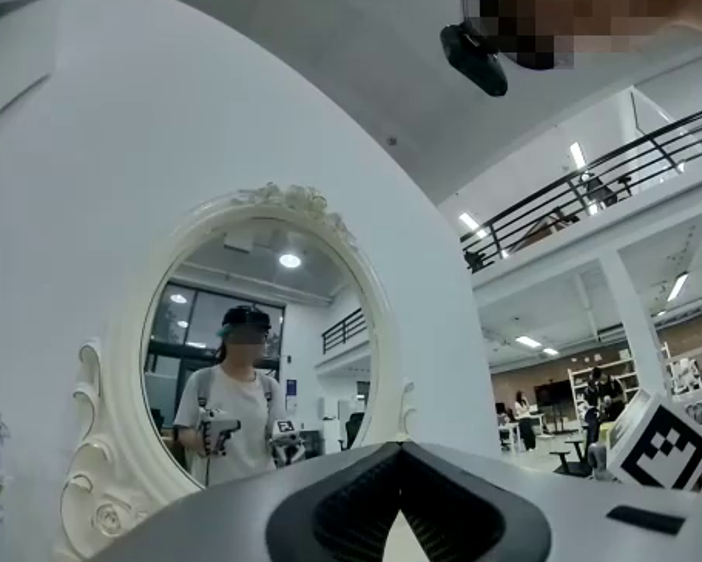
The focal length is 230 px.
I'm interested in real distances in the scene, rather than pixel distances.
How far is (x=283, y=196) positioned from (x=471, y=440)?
0.888 meters

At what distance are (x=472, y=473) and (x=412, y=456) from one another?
0.028m

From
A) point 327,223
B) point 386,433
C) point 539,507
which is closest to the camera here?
point 539,507

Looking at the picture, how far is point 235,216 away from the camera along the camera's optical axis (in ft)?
1.553

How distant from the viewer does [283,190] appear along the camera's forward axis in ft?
1.792

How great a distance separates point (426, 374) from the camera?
56.9 cm

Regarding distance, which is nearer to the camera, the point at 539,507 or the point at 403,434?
the point at 539,507

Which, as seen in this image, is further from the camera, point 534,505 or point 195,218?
point 195,218

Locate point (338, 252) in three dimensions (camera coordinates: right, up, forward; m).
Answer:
(-0.031, 0.072, 0.597)

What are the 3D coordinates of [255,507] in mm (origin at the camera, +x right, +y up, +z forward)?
(-30, -60, 46)

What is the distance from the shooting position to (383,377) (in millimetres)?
494

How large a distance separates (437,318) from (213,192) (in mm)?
714

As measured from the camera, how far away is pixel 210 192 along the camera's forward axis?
452 millimetres

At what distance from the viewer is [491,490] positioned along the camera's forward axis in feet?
0.140

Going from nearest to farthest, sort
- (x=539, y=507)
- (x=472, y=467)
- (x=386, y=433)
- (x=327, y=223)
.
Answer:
1. (x=539, y=507)
2. (x=472, y=467)
3. (x=386, y=433)
4. (x=327, y=223)

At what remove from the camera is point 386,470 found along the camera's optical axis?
0.075 metres

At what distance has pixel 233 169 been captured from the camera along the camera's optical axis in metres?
0.510

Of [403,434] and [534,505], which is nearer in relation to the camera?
[534,505]

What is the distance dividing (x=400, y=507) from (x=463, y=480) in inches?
2.05

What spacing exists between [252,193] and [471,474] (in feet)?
1.866

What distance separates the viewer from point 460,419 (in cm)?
58.6

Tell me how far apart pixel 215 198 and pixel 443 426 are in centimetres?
77.0

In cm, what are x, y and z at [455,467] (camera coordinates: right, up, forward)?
(3.6, -6.6, 6.1)
